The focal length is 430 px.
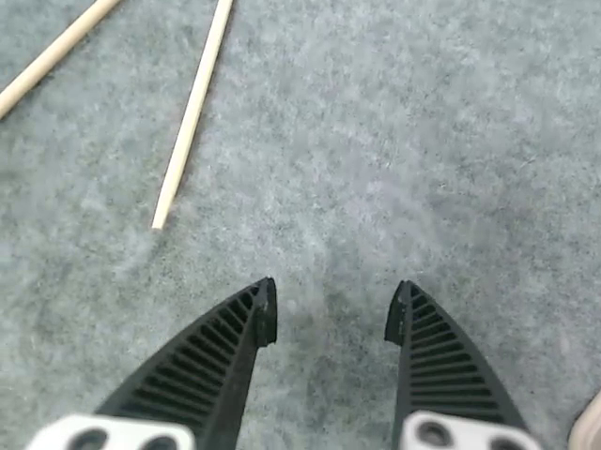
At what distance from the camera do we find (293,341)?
0.159 meters

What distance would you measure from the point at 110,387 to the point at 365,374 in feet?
0.299

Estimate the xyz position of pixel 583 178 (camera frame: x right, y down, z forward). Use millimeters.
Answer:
(127, -19, 189)

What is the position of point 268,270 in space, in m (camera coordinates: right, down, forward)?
(-0.011, 0.019, 0.165)

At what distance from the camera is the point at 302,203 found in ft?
0.571

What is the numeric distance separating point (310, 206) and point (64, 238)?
0.310 ft

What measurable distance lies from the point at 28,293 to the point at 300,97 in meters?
0.131

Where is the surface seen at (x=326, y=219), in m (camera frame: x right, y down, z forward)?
(0.013, 0.000, 0.173)

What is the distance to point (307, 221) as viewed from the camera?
0.564 ft

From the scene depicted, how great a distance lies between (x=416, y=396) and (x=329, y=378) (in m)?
0.075

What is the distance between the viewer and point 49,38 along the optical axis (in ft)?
0.594

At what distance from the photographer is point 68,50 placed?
0.180m

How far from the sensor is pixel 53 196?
0.165 m

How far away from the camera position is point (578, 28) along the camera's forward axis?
8.36 inches

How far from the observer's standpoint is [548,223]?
0.596 ft

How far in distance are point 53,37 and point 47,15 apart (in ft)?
0.039

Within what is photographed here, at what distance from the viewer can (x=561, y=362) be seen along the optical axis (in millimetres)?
166

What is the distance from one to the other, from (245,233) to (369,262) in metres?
0.051
